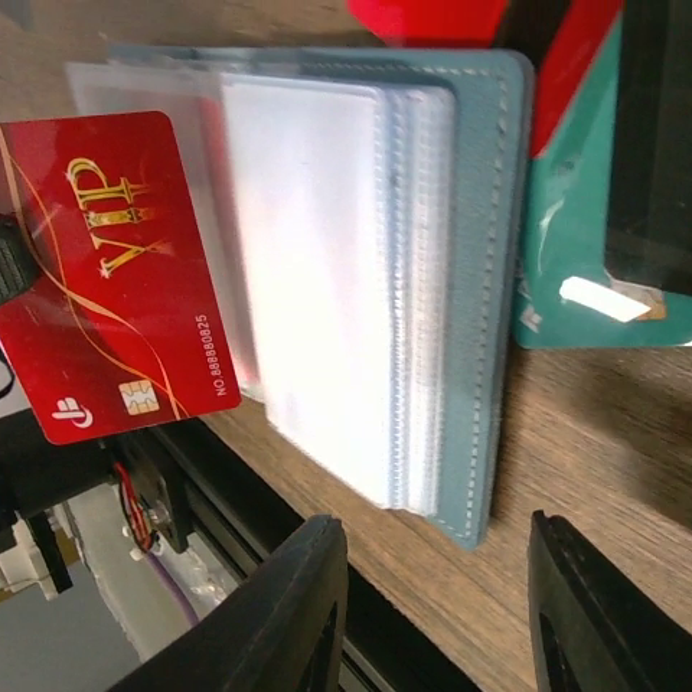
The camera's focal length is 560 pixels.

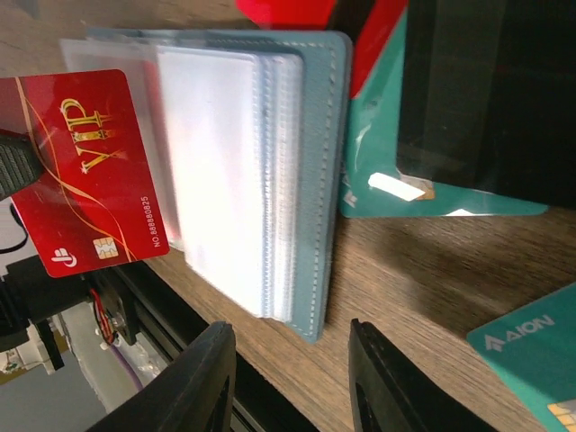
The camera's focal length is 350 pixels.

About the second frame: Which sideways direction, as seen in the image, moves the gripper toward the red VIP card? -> left
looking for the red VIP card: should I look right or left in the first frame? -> left
